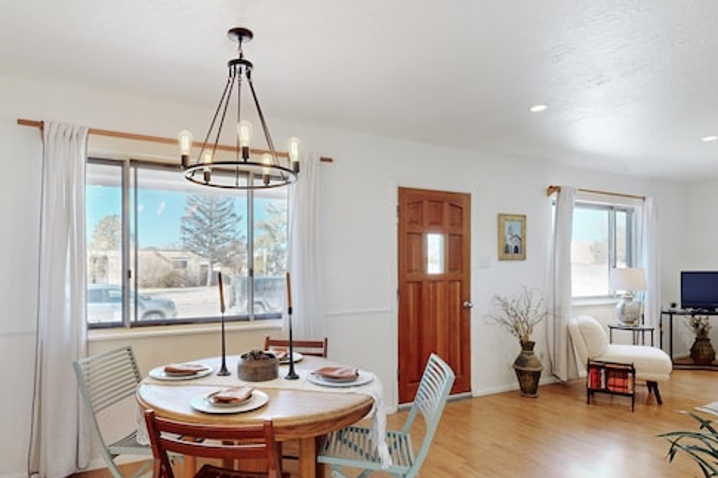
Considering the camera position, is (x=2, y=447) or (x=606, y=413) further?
(x=606, y=413)

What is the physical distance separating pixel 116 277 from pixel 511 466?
2.97 metres

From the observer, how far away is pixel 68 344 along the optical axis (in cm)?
255

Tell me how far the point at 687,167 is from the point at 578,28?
14.4ft

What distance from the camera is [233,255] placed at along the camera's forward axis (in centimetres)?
343

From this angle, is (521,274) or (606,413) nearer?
(606,413)

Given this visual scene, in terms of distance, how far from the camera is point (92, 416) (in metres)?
2.01

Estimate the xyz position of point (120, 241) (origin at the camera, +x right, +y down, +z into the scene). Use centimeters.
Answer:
(-168, 2, 299)

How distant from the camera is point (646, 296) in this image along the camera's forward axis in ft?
20.1

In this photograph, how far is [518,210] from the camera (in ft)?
16.5

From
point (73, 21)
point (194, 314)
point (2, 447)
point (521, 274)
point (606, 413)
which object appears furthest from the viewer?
point (521, 274)

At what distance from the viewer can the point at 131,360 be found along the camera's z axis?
250cm

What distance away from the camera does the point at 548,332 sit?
202 inches

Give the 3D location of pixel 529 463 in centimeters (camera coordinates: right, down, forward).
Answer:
(113, 151, 304)

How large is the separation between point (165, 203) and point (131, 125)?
577 mm

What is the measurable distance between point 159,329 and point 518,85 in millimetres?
2916

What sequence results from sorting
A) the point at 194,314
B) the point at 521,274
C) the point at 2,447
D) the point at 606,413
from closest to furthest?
the point at 2,447, the point at 194,314, the point at 606,413, the point at 521,274

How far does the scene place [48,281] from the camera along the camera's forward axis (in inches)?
99.0

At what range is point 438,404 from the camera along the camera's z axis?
6.46 ft

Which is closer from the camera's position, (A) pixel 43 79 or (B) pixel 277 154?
(A) pixel 43 79

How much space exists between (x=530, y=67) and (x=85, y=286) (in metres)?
2.99

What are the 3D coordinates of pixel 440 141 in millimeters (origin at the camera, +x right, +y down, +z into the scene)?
(737, -902, 4320)

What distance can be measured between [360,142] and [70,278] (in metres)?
2.49
